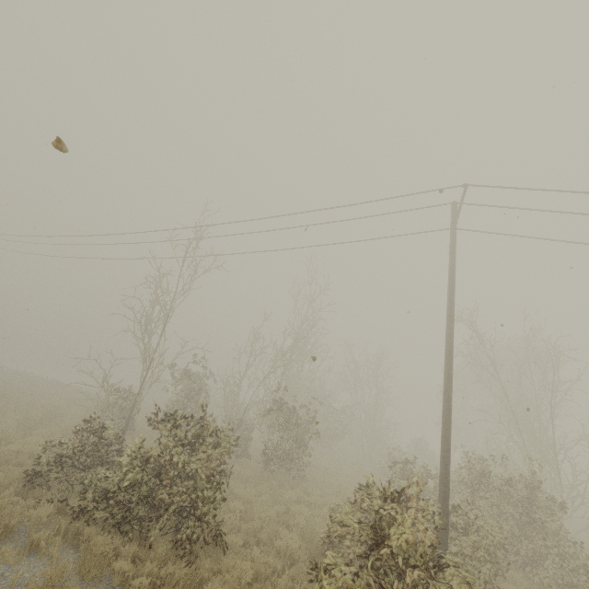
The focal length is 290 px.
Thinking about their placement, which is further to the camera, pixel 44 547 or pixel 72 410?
pixel 72 410

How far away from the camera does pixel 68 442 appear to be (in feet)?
29.8

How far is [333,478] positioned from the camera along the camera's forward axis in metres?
15.9

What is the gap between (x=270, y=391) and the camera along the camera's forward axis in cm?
1645

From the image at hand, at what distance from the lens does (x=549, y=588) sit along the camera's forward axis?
353 inches

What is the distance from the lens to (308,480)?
1537 centimetres

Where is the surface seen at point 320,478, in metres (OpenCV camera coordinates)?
(1.44, 10.05, 16.12)

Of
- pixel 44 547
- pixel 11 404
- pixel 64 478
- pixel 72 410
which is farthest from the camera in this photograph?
pixel 72 410

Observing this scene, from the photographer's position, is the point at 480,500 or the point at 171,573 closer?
the point at 171,573

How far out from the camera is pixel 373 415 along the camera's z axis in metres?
24.7

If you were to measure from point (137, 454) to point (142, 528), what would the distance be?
5.63 ft

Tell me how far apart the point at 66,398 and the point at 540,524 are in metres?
28.8

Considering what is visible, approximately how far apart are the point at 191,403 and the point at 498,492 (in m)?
15.2

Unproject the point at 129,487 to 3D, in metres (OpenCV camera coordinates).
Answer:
(-4.22, 4.93, 7.52)

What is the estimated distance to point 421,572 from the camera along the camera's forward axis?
4680 mm

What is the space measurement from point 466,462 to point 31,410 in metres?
24.1

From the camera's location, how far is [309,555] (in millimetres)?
8445

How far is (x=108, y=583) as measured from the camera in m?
6.02

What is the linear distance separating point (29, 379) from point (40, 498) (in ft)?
91.3

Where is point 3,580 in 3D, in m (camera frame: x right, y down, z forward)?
(-5.46, 5.36, 5.52)

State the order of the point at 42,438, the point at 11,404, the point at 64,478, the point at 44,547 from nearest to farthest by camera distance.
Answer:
the point at 44,547 → the point at 64,478 → the point at 42,438 → the point at 11,404

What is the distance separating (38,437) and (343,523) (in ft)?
43.6

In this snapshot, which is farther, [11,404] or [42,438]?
[11,404]
